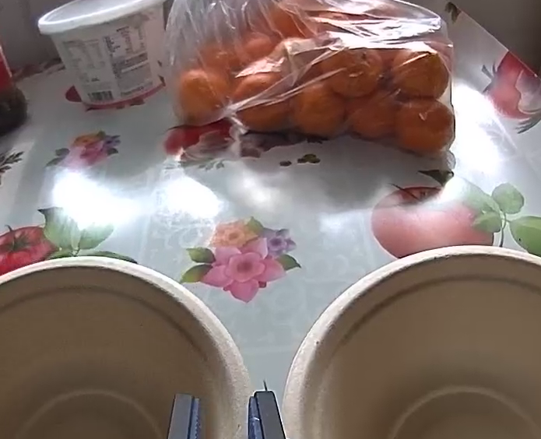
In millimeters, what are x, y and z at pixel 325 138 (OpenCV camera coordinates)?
(39, -56, 327)

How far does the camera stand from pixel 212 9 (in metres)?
0.32

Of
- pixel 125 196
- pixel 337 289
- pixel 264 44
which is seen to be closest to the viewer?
pixel 337 289

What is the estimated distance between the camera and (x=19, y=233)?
0.28 metres

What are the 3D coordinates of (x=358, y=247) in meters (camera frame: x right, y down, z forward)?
(0.046, 0.014, 0.244)

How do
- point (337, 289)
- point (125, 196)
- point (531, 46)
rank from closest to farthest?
point (337, 289)
point (125, 196)
point (531, 46)

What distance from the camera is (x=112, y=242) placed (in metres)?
0.26

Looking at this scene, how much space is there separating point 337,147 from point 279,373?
0.17m

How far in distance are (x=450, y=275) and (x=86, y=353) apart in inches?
5.53

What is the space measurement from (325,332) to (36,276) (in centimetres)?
10.7

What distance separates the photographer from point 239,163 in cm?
31.0

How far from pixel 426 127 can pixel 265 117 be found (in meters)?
0.11

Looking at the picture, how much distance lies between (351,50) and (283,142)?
80mm

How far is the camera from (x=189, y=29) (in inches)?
12.62

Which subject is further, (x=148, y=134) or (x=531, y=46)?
(x=531, y=46)

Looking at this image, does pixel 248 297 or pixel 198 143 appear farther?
pixel 198 143

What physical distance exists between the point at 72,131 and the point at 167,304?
0.28 meters

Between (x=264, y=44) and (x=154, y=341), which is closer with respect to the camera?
(x=154, y=341)

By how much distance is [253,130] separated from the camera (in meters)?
0.34

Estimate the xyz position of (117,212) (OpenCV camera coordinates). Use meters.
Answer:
(-0.094, -0.006, 0.285)

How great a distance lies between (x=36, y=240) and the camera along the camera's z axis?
272mm

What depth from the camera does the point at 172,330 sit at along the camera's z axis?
157 millimetres

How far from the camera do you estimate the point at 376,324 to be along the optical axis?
0.528 feet
